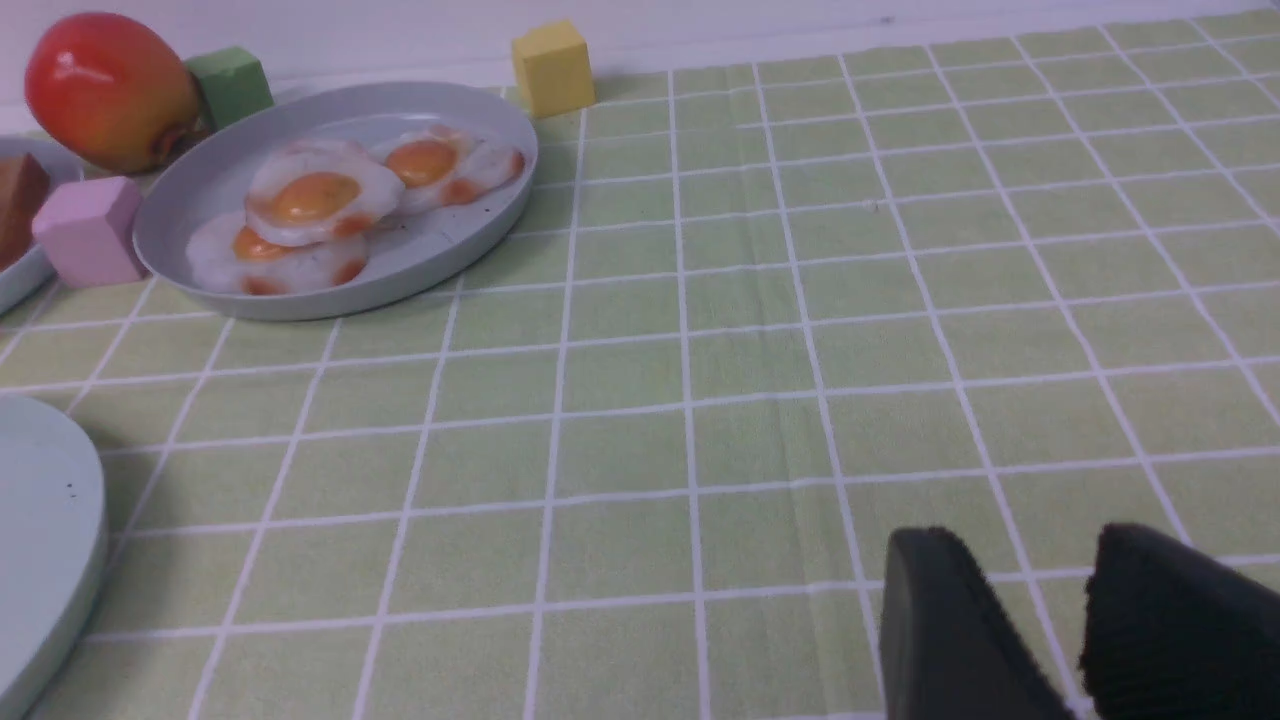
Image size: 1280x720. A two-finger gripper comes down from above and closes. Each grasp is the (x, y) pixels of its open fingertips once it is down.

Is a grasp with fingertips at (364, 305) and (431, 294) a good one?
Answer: No

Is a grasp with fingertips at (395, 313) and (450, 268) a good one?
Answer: No

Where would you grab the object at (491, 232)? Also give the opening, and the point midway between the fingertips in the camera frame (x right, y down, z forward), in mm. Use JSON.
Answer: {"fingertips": [[367, 274], [398, 337]], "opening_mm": 50, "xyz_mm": [-115, -30, 377]}

